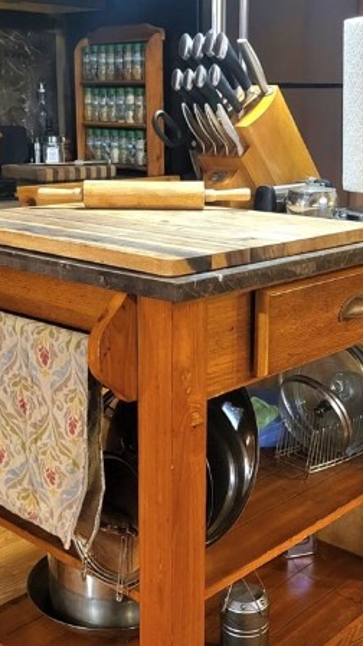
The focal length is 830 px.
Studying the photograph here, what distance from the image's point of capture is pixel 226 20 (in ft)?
8.10

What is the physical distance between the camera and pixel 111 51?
2.83 m

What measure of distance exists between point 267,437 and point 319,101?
1.61 m

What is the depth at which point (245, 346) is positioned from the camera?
104cm

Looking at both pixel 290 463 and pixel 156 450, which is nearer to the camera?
pixel 156 450

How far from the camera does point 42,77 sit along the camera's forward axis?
3029 millimetres

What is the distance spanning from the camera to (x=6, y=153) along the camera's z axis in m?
2.89

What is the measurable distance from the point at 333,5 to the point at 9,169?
4.26ft

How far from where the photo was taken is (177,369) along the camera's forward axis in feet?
3.06

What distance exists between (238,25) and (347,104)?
118 centimetres

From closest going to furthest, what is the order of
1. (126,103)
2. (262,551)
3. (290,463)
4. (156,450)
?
(156,450) < (262,551) < (290,463) < (126,103)

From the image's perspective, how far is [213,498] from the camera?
1281 millimetres

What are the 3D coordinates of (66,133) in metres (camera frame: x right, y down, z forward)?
(-0.44, -0.72, 3.14)

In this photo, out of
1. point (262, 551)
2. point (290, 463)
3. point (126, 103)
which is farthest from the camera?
point (126, 103)

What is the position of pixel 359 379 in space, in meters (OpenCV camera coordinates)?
(0.33, 0.11, 1.56)

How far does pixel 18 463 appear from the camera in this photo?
115cm

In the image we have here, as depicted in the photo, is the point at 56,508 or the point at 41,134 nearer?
the point at 56,508

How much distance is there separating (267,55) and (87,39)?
671mm

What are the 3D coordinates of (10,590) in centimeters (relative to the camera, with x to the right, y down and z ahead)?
(-38, 60, 188)

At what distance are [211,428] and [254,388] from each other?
44cm

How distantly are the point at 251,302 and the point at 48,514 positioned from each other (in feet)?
1.27

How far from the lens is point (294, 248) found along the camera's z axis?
3.48 ft

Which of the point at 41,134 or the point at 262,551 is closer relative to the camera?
the point at 262,551
